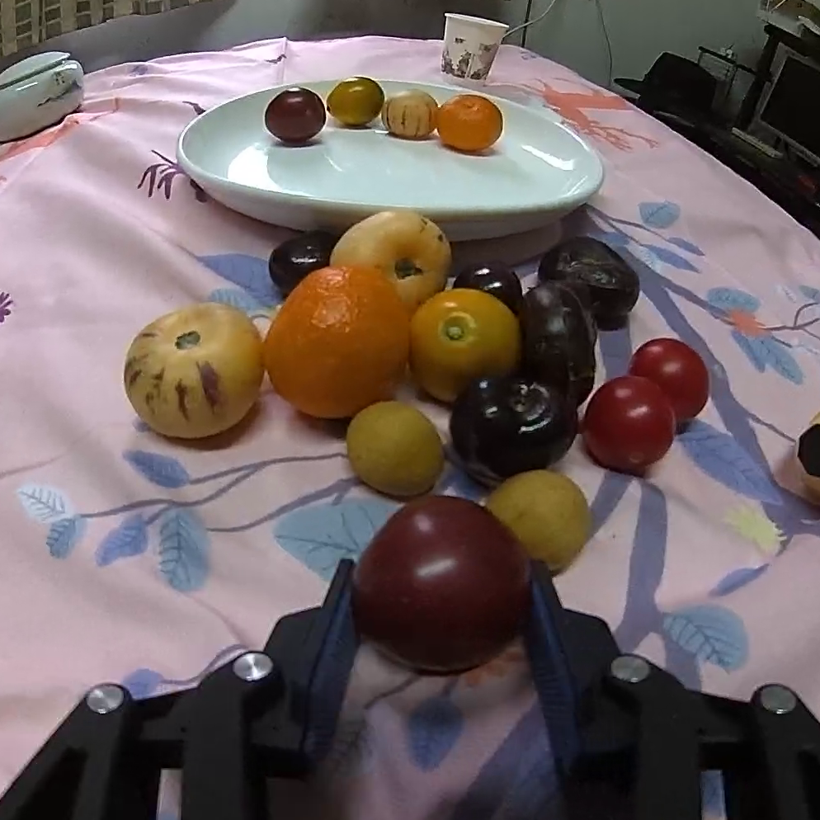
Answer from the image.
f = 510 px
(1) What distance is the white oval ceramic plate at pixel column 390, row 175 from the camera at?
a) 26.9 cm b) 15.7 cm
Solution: a) 26.9 cm
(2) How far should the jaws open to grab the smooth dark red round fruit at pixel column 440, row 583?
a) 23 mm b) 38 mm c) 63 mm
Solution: b) 38 mm
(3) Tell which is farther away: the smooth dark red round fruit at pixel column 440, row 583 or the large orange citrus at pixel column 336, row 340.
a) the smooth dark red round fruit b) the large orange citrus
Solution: b) the large orange citrus
